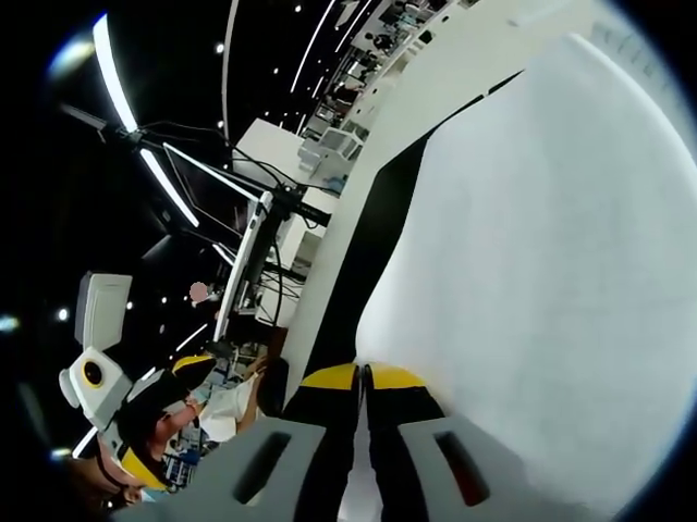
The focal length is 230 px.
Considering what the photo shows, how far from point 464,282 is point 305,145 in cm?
382.8

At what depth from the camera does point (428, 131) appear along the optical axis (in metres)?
0.200

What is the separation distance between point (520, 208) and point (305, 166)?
426.6 centimetres

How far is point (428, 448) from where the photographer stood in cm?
4.5

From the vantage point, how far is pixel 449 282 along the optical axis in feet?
0.329

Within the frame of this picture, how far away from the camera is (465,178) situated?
0.116 metres

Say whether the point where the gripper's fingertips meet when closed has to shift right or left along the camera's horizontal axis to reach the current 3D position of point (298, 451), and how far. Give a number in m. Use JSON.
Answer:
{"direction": "left", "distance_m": 0.019}

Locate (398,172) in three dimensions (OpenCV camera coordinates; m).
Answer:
(0.042, -0.098, 0.226)

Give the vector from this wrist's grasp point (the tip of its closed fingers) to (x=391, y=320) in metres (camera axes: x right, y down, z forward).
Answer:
(0.015, -0.030, 0.005)

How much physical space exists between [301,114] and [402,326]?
5.668 meters

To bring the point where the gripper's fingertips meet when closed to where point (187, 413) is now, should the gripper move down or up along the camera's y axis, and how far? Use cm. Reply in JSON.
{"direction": "down", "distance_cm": 8.4}

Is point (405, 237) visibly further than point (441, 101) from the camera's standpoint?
No

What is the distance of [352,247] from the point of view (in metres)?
0.251

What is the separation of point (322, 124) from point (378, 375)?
5.273 meters

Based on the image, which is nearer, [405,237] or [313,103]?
[405,237]

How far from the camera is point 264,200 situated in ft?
1.156

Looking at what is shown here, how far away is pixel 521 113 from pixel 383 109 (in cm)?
55.1

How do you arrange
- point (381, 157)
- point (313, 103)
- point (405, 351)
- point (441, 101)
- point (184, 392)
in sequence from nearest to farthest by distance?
point (405, 351), point (184, 392), point (441, 101), point (381, 157), point (313, 103)

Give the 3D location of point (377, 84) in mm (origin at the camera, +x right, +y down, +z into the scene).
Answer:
(195, -1854, 1807)

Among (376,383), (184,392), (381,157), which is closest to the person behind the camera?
(376,383)

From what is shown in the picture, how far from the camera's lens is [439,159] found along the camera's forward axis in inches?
6.02

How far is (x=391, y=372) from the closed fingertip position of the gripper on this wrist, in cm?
3.2

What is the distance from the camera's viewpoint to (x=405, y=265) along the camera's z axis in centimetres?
14.1

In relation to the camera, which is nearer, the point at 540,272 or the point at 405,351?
the point at 540,272

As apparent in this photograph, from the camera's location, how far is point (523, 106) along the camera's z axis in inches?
3.15

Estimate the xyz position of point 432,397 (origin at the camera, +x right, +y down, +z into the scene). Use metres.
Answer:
(0.030, 0.053, 0.078)

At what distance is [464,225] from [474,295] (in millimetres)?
39
